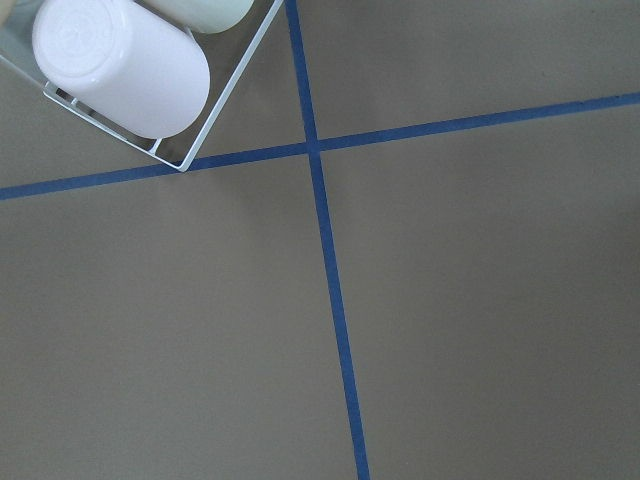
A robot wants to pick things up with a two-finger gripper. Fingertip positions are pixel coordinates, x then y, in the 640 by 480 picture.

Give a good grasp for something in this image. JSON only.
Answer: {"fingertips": [[201, 108], [227, 122]]}

